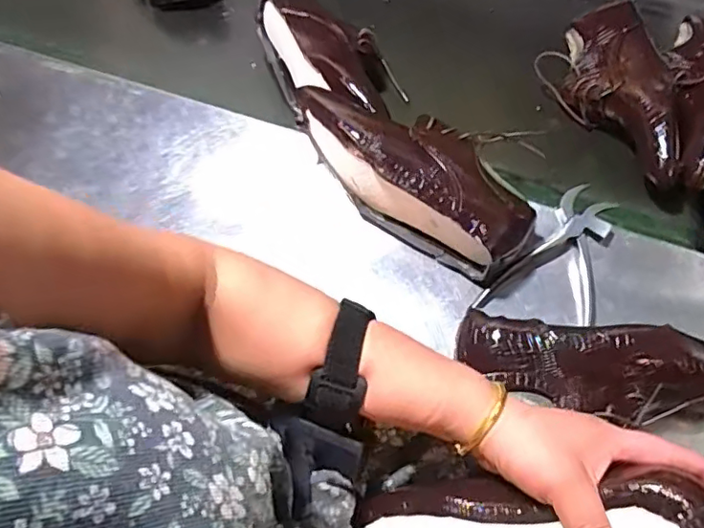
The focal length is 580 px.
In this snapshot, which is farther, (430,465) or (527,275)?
(527,275)

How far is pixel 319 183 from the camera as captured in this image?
634 mm

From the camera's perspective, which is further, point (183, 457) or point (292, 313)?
point (292, 313)

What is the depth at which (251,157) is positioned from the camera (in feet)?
2.13

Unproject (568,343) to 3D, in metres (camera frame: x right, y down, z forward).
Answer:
(0.175, 0.065, 0.453)

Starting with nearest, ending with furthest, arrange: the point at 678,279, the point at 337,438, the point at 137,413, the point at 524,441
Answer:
the point at 137,413
the point at 524,441
the point at 337,438
the point at 678,279

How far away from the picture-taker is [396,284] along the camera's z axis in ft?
1.91

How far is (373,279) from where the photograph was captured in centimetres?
59.1

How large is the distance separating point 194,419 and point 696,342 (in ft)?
1.28

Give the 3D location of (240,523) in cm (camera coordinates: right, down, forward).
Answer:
(-4.5, 10.8, 25.3)

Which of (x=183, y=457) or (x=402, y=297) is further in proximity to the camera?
(x=402, y=297)

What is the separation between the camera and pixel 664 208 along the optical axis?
2.004ft

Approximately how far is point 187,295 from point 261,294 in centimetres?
4.7

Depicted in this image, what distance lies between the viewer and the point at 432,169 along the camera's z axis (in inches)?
20.90

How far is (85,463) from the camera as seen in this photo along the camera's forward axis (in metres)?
0.21

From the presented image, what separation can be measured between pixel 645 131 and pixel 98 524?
0.59 meters

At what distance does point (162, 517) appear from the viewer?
0.22 meters

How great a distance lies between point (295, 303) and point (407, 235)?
0.24 meters

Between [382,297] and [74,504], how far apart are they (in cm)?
40.6

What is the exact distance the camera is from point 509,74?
892mm

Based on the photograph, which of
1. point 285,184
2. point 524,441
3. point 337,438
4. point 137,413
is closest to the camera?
point 137,413

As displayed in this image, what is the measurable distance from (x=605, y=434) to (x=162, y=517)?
0.26 m

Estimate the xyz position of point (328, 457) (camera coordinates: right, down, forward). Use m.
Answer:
(-0.015, 0.134, 0.412)
